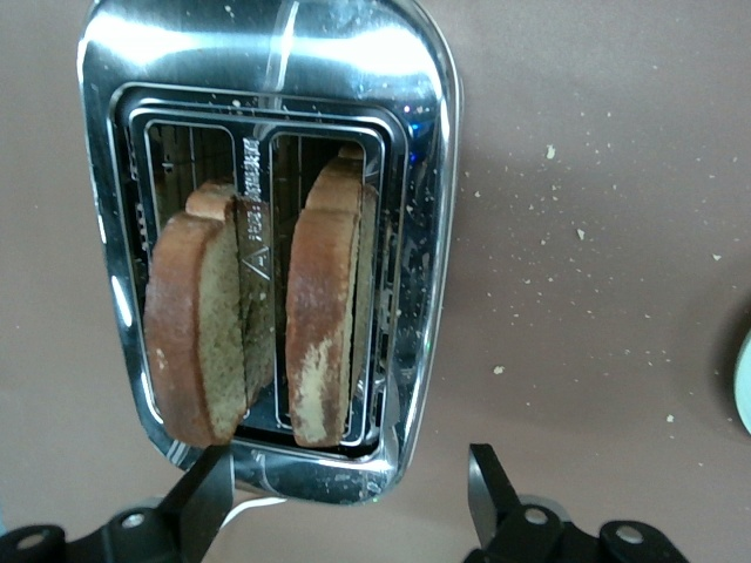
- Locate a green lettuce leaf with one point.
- Not in the image.
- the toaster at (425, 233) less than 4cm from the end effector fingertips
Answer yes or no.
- No.
